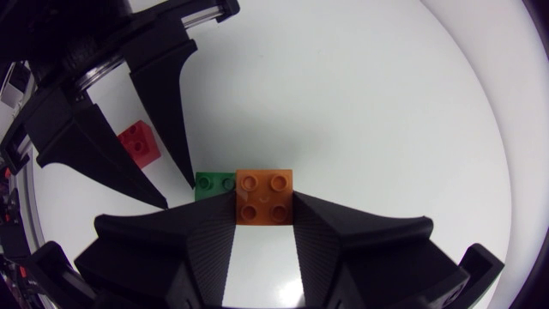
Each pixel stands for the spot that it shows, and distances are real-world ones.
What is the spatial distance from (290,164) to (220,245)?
0.094 meters

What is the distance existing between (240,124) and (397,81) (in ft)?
0.608

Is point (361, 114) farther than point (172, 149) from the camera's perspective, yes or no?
Yes

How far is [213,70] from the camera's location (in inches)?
6.74

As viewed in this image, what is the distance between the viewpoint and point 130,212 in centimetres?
13.4

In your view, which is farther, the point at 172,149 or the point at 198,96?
the point at 198,96

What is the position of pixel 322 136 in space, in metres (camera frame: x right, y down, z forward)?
(0.046, -0.007, 0.161)

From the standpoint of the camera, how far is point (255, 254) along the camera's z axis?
0.441 feet

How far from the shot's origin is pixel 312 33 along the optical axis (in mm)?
191

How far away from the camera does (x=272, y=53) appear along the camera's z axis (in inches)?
7.07

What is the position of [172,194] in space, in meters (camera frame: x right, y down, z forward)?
(-0.077, 0.040, 0.142)

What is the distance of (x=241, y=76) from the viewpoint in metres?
0.171

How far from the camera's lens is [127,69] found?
0.169 m

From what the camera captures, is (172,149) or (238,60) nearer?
(172,149)

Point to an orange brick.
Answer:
(264, 199)

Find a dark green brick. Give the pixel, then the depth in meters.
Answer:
[215,182], 0.125 meters

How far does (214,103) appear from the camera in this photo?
6.42 inches

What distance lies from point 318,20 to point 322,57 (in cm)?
6.4

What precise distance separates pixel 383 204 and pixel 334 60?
150 millimetres
